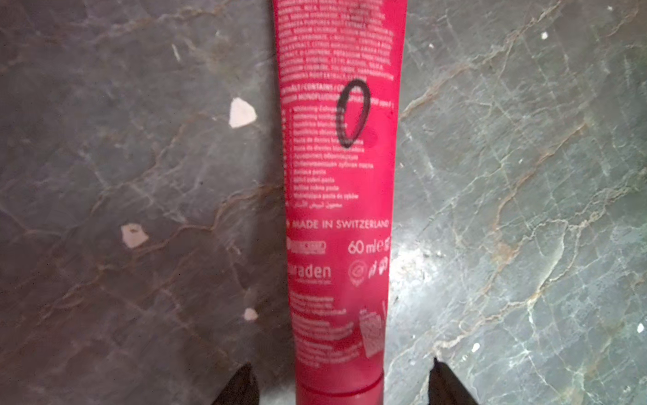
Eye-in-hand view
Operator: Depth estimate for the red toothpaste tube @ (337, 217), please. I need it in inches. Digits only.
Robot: 3.6
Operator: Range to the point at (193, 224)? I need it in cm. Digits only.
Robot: 10.3
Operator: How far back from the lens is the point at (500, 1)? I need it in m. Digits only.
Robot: 0.118
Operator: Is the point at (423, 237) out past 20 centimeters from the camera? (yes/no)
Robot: No
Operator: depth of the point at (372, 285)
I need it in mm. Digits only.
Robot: 93
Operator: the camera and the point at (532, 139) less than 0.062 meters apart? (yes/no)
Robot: No
